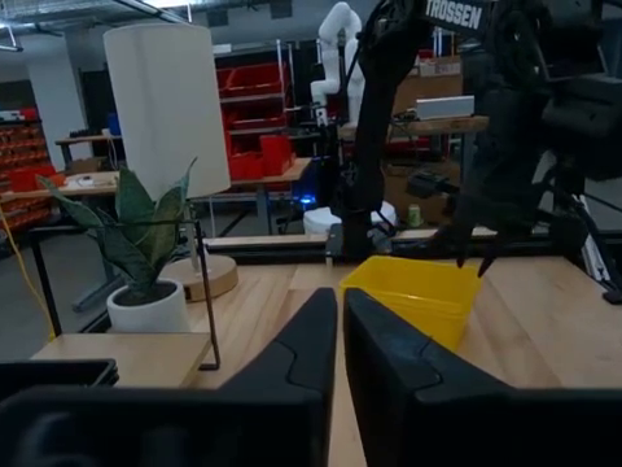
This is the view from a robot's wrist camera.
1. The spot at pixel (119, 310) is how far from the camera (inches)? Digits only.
20.2
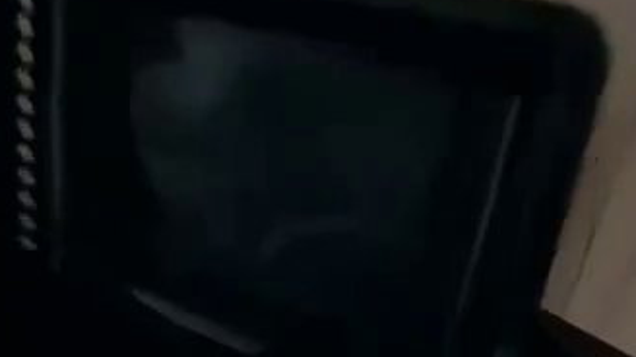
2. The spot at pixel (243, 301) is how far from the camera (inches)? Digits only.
8.5
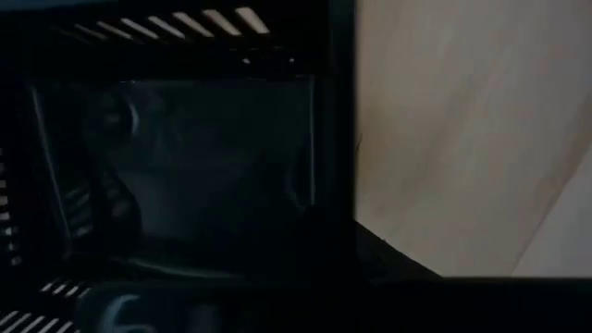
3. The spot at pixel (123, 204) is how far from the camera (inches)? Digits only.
7.4
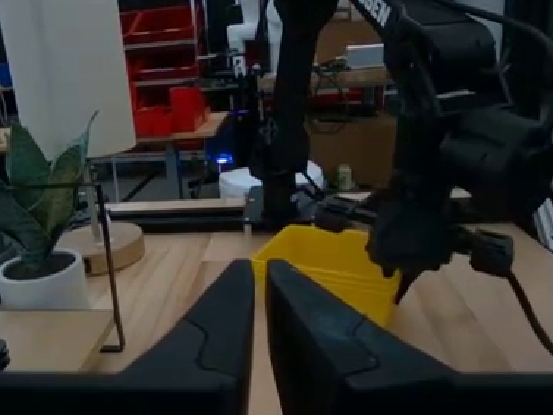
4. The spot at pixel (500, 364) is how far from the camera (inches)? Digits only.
17.8
